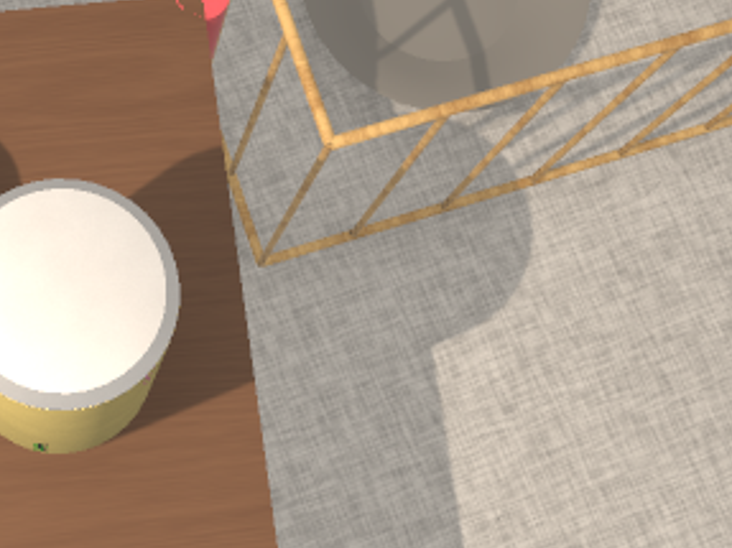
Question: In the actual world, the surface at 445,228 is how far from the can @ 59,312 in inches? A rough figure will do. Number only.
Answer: 15

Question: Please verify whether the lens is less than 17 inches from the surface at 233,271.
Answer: Nope

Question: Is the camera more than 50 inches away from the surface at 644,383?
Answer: Nope

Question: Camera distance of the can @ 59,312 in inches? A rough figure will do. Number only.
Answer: 17

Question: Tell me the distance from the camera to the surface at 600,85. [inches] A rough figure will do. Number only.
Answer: 33

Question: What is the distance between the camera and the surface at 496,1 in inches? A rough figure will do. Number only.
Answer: 33

